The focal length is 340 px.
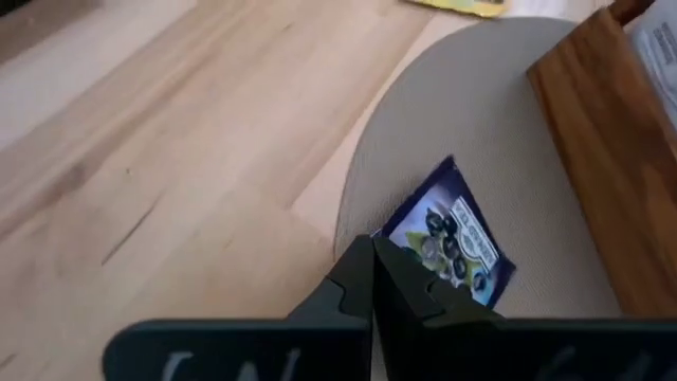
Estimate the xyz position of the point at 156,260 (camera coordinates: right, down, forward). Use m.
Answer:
(-0.064, 0.023, 0.117)

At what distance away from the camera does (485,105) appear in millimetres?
189

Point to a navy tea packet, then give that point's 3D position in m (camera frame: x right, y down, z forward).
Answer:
(454, 246), at (0.049, 0.023, 0.147)

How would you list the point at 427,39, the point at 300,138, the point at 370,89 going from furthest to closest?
the point at 427,39 > the point at 370,89 > the point at 300,138

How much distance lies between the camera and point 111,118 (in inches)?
5.04

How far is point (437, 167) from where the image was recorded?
0.163 meters

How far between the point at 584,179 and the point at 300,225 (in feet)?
0.506

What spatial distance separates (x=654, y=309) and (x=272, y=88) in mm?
203

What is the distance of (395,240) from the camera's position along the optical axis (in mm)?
138

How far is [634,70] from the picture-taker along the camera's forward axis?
15.6 cm

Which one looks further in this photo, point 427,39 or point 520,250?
point 427,39

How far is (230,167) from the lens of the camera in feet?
0.444

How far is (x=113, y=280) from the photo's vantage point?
11.2 centimetres

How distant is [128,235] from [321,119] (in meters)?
0.089

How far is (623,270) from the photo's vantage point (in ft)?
0.549

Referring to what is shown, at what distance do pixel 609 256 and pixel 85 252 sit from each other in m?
0.230

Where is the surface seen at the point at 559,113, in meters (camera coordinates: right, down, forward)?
(0.123, -0.045, 0.192)

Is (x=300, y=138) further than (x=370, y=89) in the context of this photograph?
No
